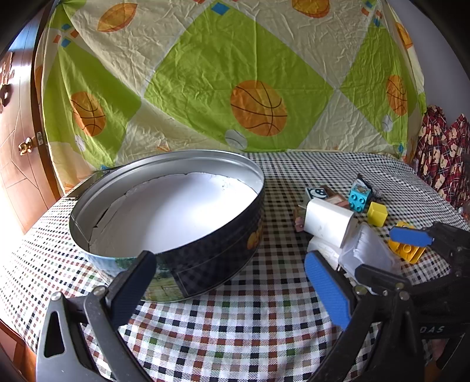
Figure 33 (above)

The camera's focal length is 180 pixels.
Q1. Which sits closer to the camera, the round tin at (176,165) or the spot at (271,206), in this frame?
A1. the spot at (271,206)

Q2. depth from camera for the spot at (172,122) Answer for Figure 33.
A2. about 448mm

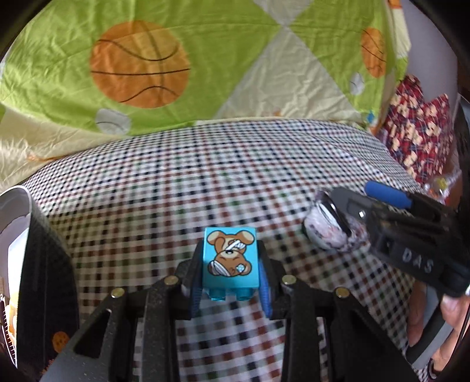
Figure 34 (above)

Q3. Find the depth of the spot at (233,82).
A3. about 262mm

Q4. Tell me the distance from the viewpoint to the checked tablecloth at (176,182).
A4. about 201mm

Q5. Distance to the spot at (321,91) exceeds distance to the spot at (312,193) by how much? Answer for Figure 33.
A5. about 148mm

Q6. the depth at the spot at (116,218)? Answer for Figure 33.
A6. about 250mm

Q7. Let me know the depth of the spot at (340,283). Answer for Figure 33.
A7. about 69mm

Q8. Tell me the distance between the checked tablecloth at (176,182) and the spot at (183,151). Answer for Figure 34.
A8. about 68mm

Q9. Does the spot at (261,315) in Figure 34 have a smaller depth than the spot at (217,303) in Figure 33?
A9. yes

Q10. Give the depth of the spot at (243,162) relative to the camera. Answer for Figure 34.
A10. about 236mm

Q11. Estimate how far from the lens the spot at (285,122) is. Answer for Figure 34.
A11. about 336mm

